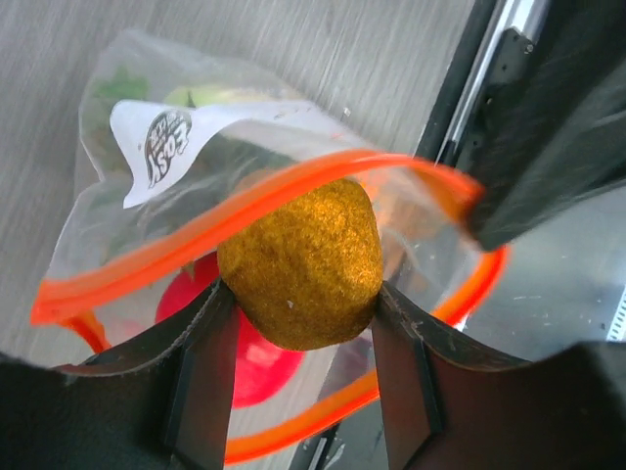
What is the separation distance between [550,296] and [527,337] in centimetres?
7.1

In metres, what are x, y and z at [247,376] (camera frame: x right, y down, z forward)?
(-0.030, 0.064, 0.175)

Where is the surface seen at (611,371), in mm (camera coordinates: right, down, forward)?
(27, 12, 35)

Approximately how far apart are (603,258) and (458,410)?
70.3 cm

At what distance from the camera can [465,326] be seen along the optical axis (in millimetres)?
497

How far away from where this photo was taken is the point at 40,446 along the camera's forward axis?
4.2cm

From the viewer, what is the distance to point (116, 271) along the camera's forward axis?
0.099m

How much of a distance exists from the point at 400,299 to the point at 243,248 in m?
0.051

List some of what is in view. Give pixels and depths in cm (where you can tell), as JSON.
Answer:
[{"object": "red fruit", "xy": [248, 349]}, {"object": "orange-red zipper", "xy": [293, 183]}, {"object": "fuzzy yellow-brown round fruit", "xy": [302, 259], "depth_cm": 11.7}]

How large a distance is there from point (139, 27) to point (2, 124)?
122mm

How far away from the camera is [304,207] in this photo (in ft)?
0.383

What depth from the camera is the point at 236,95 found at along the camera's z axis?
12.95 inches

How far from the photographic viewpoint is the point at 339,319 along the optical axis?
12.1 cm

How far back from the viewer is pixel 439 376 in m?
0.070

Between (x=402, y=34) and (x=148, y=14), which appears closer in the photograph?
(x=148, y=14)

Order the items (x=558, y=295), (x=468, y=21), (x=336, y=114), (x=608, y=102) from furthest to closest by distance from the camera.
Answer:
(x=558, y=295) → (x=468, y=21) → (x=336, y=114) → (x=608, y=102)

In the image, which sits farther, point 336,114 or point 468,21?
point 468,21

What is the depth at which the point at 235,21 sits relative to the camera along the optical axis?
32.6 centimetres
